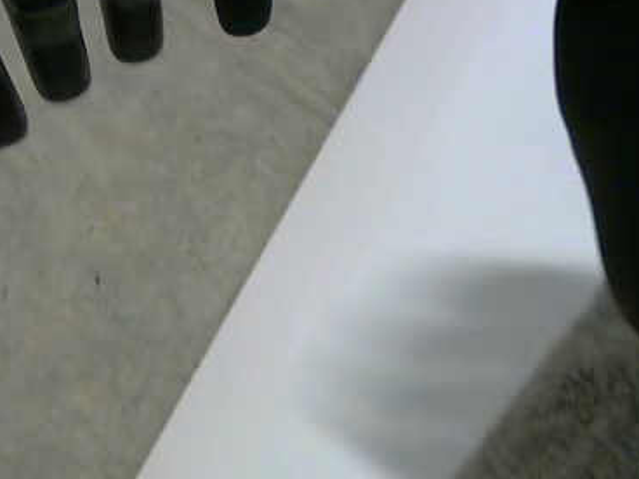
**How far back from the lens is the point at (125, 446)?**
about 50.3 cm

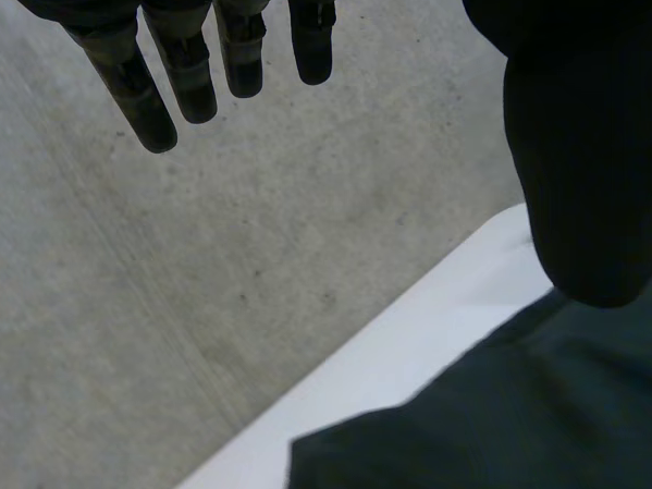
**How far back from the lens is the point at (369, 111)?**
about 77.5 cm

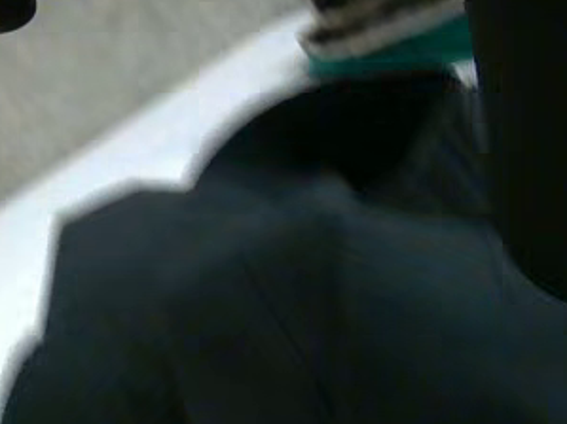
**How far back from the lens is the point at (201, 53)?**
about 89.7 cm

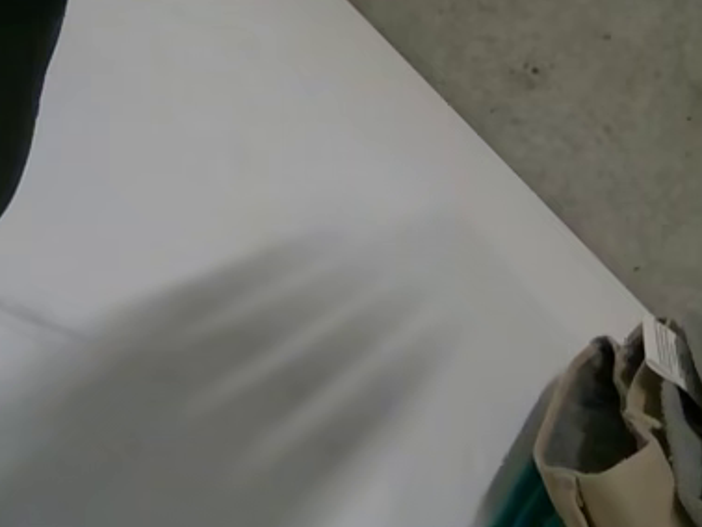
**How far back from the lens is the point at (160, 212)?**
about 30.2 cm

